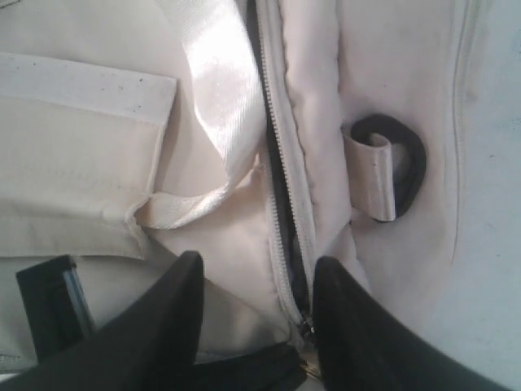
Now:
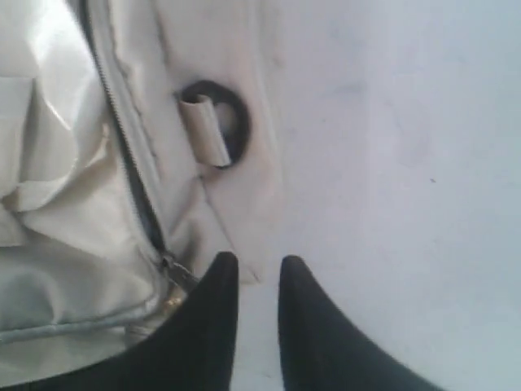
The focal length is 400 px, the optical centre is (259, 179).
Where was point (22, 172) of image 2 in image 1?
[156, 182]
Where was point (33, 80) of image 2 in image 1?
[178, 82]
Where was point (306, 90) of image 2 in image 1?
[474, 116]
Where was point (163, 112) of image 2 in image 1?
[329, 152]
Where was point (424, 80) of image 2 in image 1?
out of view
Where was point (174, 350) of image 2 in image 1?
on the gripper
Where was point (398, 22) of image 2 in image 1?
out of view
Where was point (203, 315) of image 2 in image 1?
on the gripper
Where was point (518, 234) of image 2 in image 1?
out of view
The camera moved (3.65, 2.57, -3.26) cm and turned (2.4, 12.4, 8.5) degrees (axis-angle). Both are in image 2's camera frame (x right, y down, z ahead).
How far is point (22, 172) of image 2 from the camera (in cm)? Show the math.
Same point in image 1: (156, 182)
Lens distortion: small
With the camera's turn undone = (156, 182) rotated by (-2.4, -12.4, -8.5) degrees = (60, 223)
Shift in y = 223 - 172 = 51 px
Pixels from centre = 223 - 179 = 44 px
Depth = (focal length × move down - pixels from centre × move ahead) / shift = (400 × 2.57 - 44 × (-3.26)) / 51 = (1028 - (-143.44)) / 51 = 1171.44 / 51 = 23.0 cm
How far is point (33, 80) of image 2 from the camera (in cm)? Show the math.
Same point in image 1: (178, 82)
Lens distortion: small
With the camera's turn undone = (178, 82) rotated by (-2.4, -12.4, -8.5) degrees = (70, 114)
Shift in x = 70 - 33 = 37 px
Pixels from centre = 70 - 259 = -189 px
Depth = (focal length × move right - pixels from centre × move ahead) / shift = (400 × 3.65 - (-189) × (-3.26)) / 37 = (1460 - 616.14) / 37 = 843.86 / 37 = 22.8 cm
